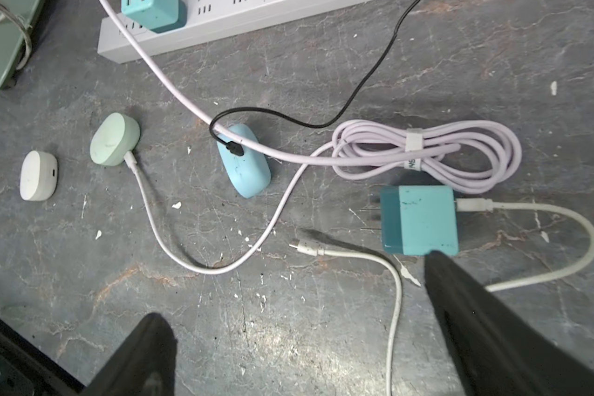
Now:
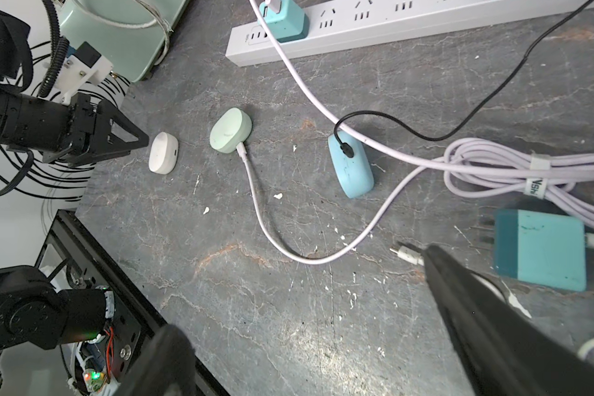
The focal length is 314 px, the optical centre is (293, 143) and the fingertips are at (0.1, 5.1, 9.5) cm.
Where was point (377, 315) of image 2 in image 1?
[287, 313]
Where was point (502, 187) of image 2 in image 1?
[386, 164]
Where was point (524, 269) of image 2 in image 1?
[408, 244]
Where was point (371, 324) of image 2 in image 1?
[282, 324]
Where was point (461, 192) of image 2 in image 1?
[350, 175]
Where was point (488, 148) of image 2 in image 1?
[369, 129]
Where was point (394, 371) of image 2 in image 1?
[307, 366]
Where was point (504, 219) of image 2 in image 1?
[388, 198]
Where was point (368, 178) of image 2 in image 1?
[263, 173]
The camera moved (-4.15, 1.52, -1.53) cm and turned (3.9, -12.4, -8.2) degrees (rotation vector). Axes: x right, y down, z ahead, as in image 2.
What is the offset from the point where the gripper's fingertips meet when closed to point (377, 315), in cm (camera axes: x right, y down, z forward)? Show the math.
In image 1: (287, 313)
Lens distortion: small
With the camera's turn undone = (287, 313) rotated by (-3.9, 12.4, 8.2) degrees = (329, 346)
Parallax in x = 329 - 377 = -48 px
Pixels from centre = 329 - 293 = 36 px
Depth = (focal length × move right - pixels from centre × move ahead) / parallax = (314 × (-4.15) - 36 × (-1.53)) / (-48) = (-1303.1 - (-55.08)) / (-48) = -1248.02 / (-48) = 26.0 cm
Right of the camera ≈ 7.1 cm
Down from the camera ≈ 13.3 cm
From the fingertips = (right, down, depth) - fingertips = (7.1, 13.3, 26.0) - (0.1, 5.1, 9.5) = (7.0, 8.2, 16.5) cm
If I closed now, would that point be between the fingertips? no
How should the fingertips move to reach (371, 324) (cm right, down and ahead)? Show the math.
In image 1: (282, 324)
Lens distortion: small
With the camera's turn undone = (282, 324) rotated by (-3.9, 12.4, 8.2) degrees = (322, 356)
Parallax in x = 322 - 371 = -49 px
Pixels from centre = 322 - 293 = 29 px
Depth = (focal length × move right - pixels from centre × move ahead) / parallax = (314 × (-4.15) - 29 × (-1.53)) / (-49) = (-1303.1 - (-44.37)) / (-49) = -1258.73 / (-49) = 25.7 cm
Right of the camera ≈ 6.4 cm
Down from the camera ≈ 13.8 cm
From the fingertips = (right, down, depth) - fingertips = (6.4, 13.8, 25.7) - (0.1, 5.1, 9.5) = (6.3, 8.7, 16.2) cm
If I closed now, would that point be between the fingertips? no
